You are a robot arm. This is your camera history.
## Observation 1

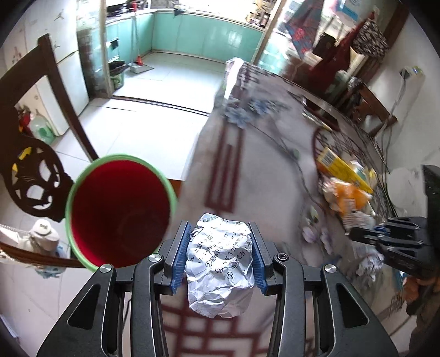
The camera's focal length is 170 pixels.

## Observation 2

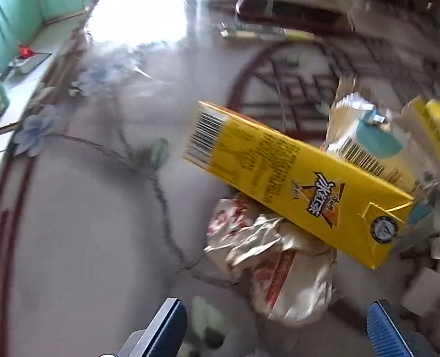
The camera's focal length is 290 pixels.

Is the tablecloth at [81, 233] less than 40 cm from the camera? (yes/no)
yes
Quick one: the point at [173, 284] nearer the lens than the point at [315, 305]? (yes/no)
no
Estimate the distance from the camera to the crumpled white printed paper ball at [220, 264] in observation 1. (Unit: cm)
The depth is 8.5 cm.
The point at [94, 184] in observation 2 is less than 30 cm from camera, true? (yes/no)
yes
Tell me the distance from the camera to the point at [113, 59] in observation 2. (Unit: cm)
Approximately 31.7 cm.
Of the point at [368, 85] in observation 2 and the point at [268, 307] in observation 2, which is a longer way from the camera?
The point at [368, 85] in observation 2 lies farther out.
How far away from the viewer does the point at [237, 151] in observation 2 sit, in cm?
15.5 cm from the camera.
